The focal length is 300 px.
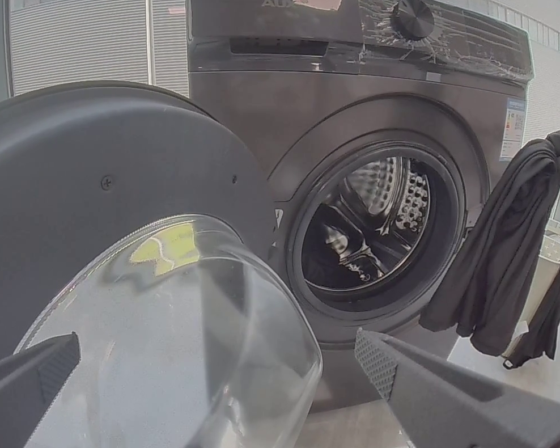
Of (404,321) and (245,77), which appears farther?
(404,321)

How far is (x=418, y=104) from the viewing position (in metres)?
0.388

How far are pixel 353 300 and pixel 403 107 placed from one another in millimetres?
371

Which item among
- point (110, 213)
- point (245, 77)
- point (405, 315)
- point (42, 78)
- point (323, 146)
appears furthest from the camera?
point (42, 78)

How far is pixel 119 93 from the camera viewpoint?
4.98 inches

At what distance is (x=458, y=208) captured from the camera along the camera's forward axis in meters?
0.485

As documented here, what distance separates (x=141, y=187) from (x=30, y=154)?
0.064 m

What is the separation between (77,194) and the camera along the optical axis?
10.9cm

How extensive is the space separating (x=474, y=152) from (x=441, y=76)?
146 mm

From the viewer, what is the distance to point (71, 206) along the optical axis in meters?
0.107

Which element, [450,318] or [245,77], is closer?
[245,77]

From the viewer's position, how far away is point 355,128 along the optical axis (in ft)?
1.264

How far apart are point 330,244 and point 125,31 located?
3.022ft

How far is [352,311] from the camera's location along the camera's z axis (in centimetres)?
54.1

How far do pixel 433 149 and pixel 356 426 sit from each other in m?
0.598

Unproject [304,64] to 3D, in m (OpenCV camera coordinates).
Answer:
(0.035, -0.188, 0.324)

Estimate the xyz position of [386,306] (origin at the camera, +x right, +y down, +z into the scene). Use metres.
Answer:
(0.200, 0.153, 0.544)

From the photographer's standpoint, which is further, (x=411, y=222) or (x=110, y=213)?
(x=411, y=222)

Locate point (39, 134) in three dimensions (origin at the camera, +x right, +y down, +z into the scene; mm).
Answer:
(-95, -35, 88)

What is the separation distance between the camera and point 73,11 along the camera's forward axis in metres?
0.654

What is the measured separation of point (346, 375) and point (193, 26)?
667mm

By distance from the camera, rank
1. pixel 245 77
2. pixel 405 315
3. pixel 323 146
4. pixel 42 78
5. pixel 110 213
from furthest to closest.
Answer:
pixel 42 78
pixel 405 315
pixel 323 146
pixel 245 77
pixel 110 213

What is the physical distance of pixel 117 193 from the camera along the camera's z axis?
131 mm
